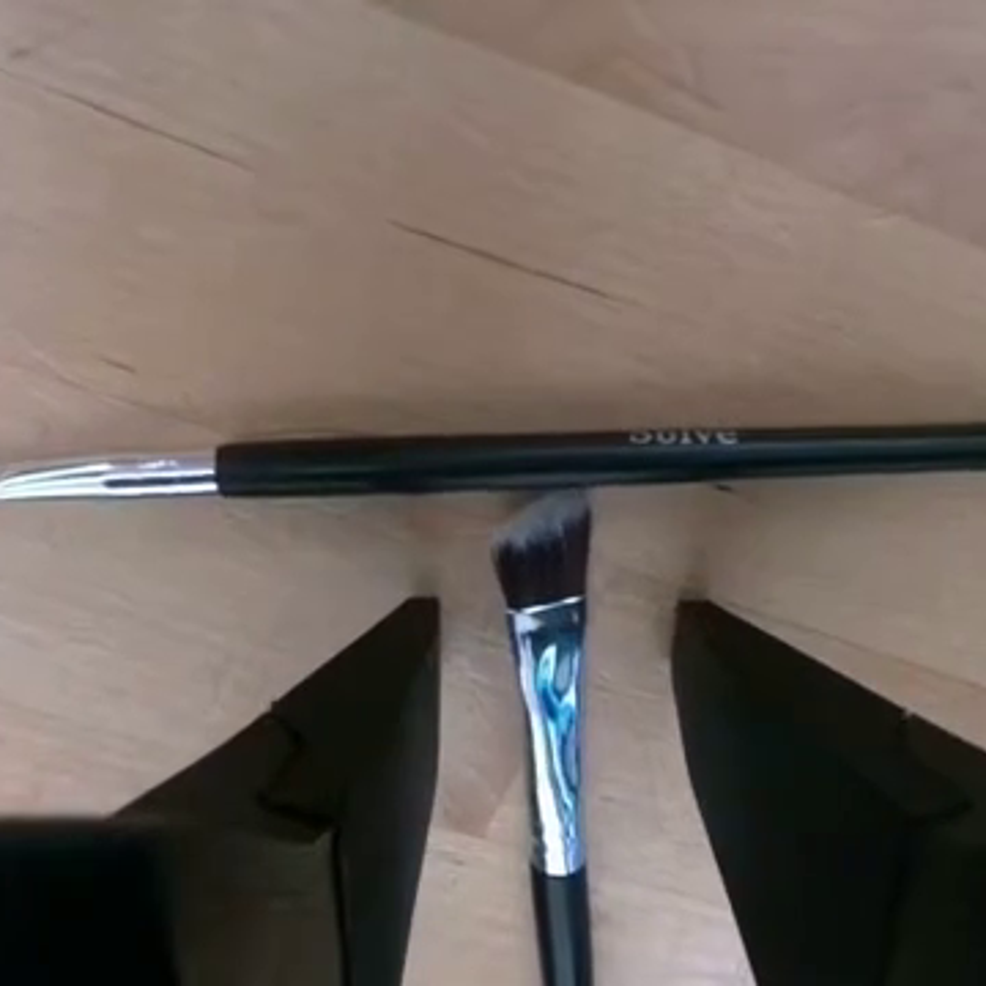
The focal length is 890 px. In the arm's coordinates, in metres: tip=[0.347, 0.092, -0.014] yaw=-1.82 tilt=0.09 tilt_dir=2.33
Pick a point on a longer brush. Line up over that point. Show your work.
Longer brush: at (428, 464)
Spot straight below the gripper: (570, 637)
Gap right in the picture ≈ -0.017 m
Gap up in the picture ≈ 0.023 m
Picture right, in the arm's axes = (cos(yaw), sin(yaw)) = (cos(-1.82), sin(-1.82)) = (-0.247, -0.969)
Picture up, in the arm's axes = (-sin(yaw), cos(yaw)) = (0.969, -0.247)
Move = gap right × picture right + gap up × picture up = -0.017 × (-0.247, -0.969) + 0.023 × (0.969, -0.247) = (0.026, 0.011) m
Goal = tip + move = (0.347, 0.092) + (0.026, 0.011) = (0.373, 0.103) m
Length of the move = √(0.026² + 0.011²) = 0.028 m
Lined up before moving (within 0.02 m)? 0.028 ≥ 0.02, so no
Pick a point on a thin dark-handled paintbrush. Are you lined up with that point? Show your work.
Thin dark-handled paintbrush: at (546, 538)
Spot straight below the gripper: (570, 637)
Gap right in the picture ≈ -0.003 m
Gap up in the picture ≈ 0.014 m
Picture right, in the arm's axes = (cos(yaw), sin(yaw)) = (cos(-1.82), sin(-1.82)) = (-0.247, -0.969)
Picture up, in the arm's axes = (-sin(yaw), cos(yaw)) = (0.969, -0.247)
Move = gap right × picture right + gap up × picture up = -0.003 × (-0.247, -0.969) + 0.014 × (0.969, -0.247) = (0.014, -0.001) m
Goal = tip + move = (0.347, 0.092) + (0.014, -0.001) = (0.361, 0.091) m
Length of the move = √(0.014² + (-0.001)²) = 0.014 m
Lined up (within 0.02 m)? 0.014 < 0.02, so yes
